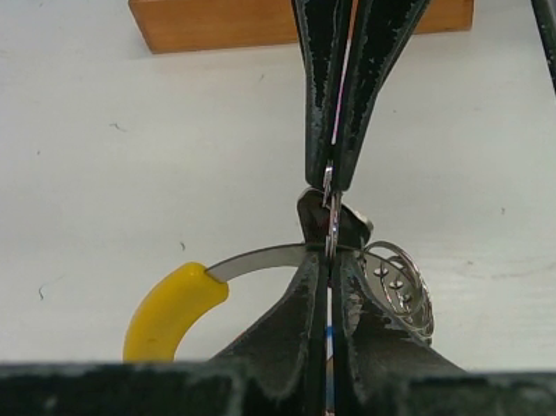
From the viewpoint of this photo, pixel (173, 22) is 43.0 cm away.
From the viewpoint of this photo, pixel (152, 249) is 32.9 cm away.
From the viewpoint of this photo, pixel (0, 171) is 40.3 cm away.
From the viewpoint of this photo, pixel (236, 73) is 41.9 cm away.
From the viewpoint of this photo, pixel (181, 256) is 32.1 cm away.
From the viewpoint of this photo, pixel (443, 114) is 34.7 cm away.
